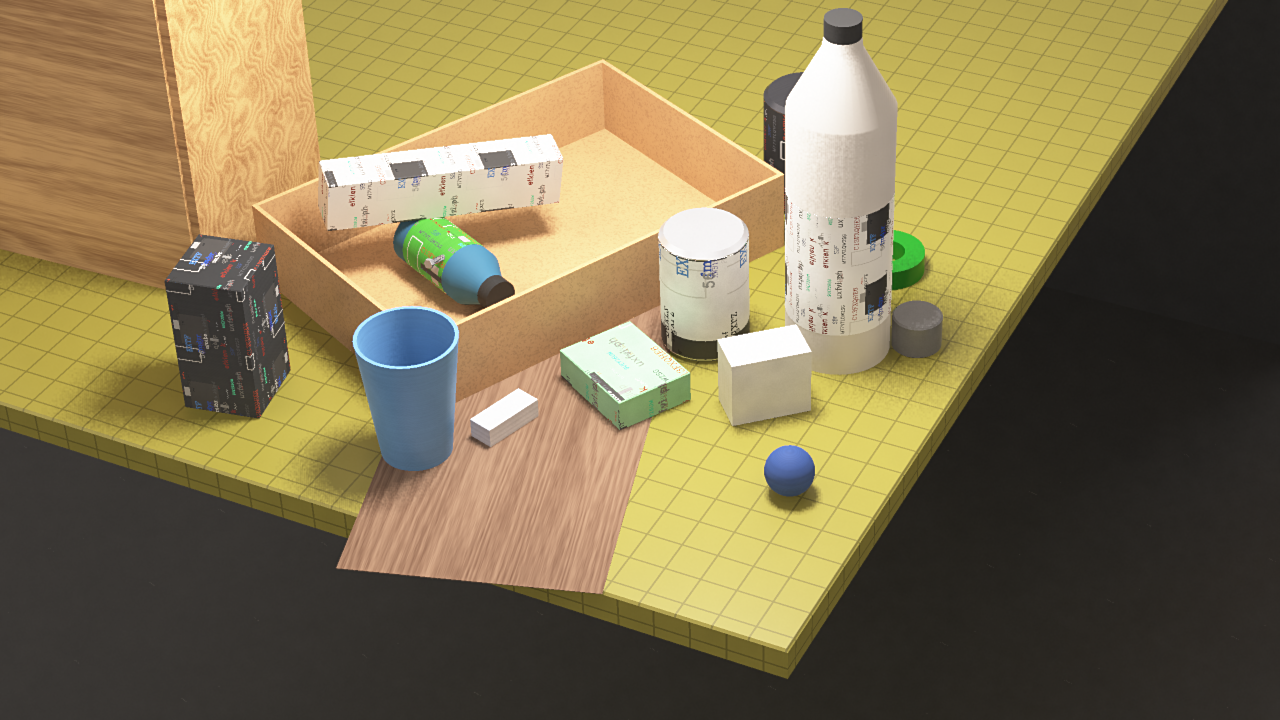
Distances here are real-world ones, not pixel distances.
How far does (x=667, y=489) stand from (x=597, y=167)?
470 mm

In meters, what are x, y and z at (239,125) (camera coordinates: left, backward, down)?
(0.345, -2.279, -0.202)

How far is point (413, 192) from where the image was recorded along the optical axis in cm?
226.3

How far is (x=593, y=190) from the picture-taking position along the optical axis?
7.911 feet

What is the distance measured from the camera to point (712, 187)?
2385mm

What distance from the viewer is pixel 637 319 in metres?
2.25

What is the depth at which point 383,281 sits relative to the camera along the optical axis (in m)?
2.31

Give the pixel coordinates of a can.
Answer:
[703,281]

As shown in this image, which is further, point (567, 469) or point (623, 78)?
point (623, 78)

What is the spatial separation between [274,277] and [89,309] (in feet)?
0.76

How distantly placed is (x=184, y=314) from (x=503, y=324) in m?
0.26

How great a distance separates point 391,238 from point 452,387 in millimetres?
328

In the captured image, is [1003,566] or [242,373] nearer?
[242,373]

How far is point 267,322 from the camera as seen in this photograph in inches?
84.41

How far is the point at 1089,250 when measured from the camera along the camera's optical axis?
12.325ft

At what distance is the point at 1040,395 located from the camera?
3.62 metres

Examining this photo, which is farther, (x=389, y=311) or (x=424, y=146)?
(x=424, y=146)

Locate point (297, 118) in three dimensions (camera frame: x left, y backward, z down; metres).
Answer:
(0.307, -2.372, -0.217)
